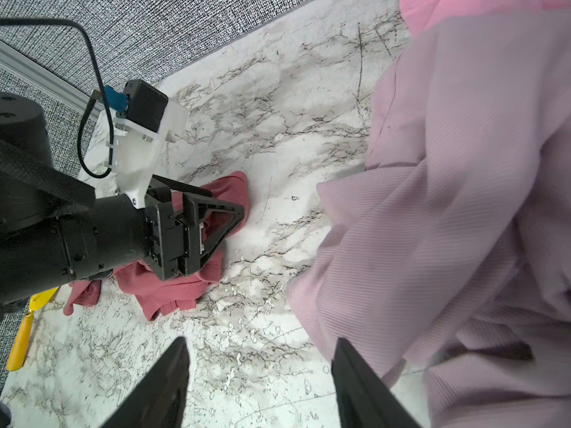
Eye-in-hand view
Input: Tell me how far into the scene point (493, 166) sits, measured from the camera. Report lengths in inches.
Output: 4.4 inches
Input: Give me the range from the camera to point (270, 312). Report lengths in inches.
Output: 10.1 inches
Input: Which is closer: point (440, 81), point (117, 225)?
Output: point (440, 81)
